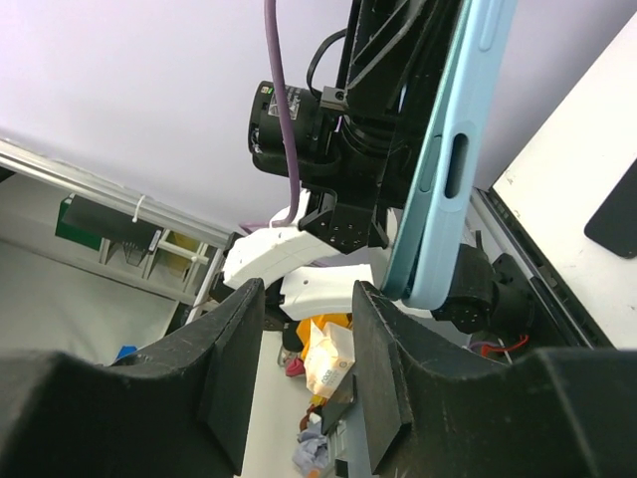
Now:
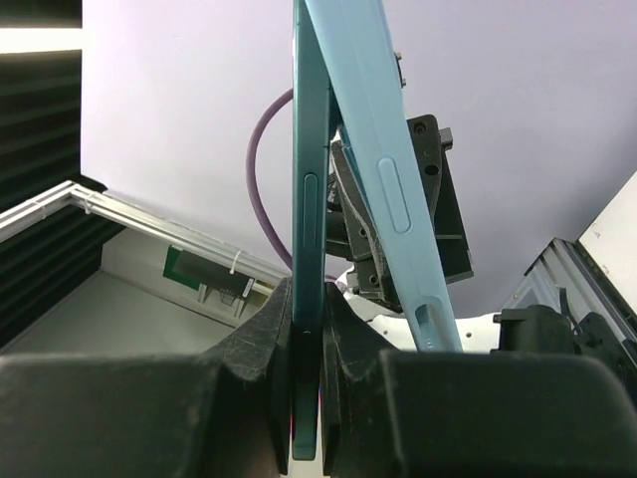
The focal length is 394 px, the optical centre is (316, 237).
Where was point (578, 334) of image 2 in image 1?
[492, 273]
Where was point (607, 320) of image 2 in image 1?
[517, 260]
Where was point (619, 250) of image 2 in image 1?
[529, 194]
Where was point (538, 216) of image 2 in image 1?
hidden
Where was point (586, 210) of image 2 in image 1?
[500, 159]
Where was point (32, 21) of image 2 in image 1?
out of view
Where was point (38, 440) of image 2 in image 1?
on the gripper
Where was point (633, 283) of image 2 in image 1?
[541, 224]
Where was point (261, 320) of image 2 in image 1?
on the gripper
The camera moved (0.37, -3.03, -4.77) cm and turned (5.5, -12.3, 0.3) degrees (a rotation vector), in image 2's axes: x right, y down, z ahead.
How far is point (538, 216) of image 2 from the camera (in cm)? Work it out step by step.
Match in image 1: hidden, so can't triangulate
Estimated depth: about 67.6 cm
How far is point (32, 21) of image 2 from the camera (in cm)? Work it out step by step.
Match in image 1: out of view, so can't triangulate
Estimated depth: about 195.9 cm
